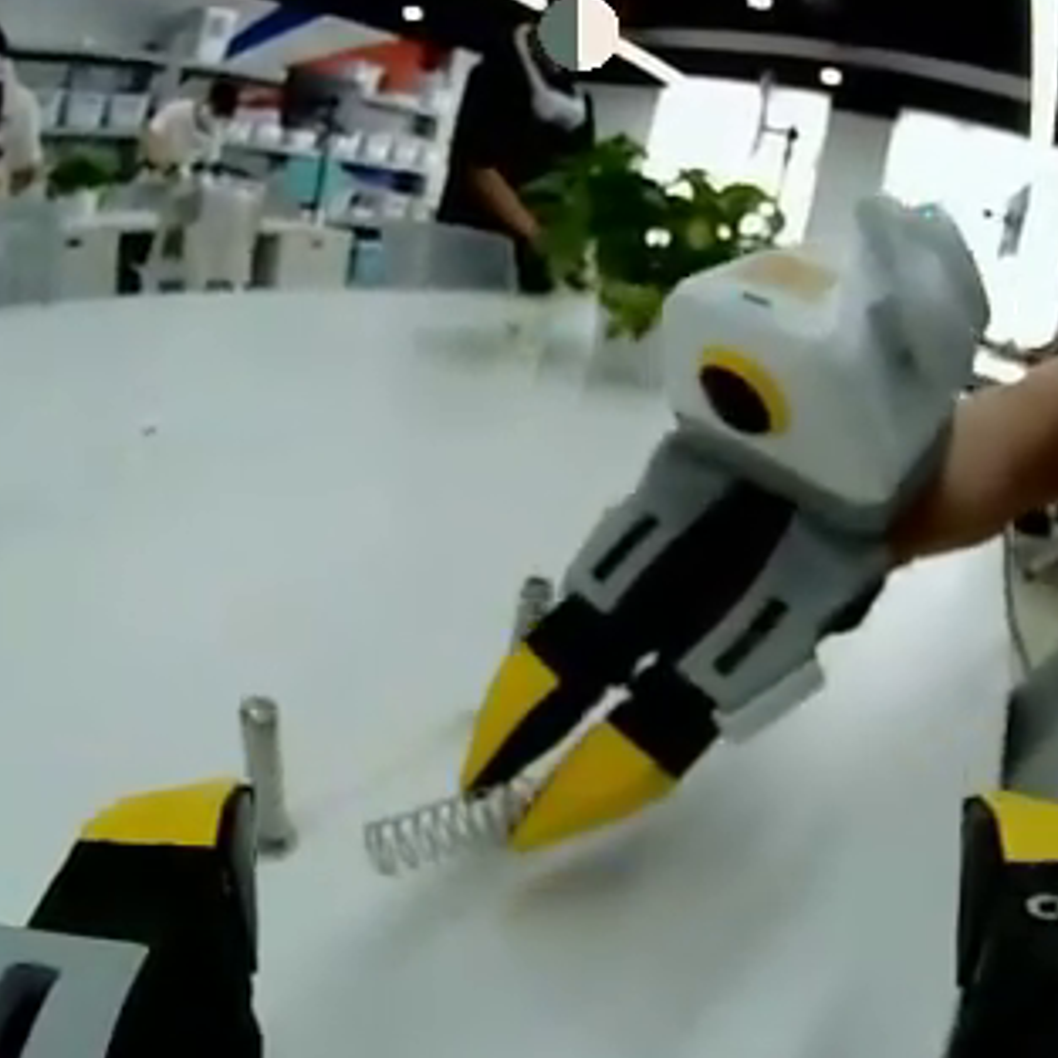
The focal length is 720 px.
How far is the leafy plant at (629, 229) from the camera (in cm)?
97.5
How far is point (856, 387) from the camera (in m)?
0.154
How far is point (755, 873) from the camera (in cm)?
22.1
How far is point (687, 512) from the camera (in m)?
0.213
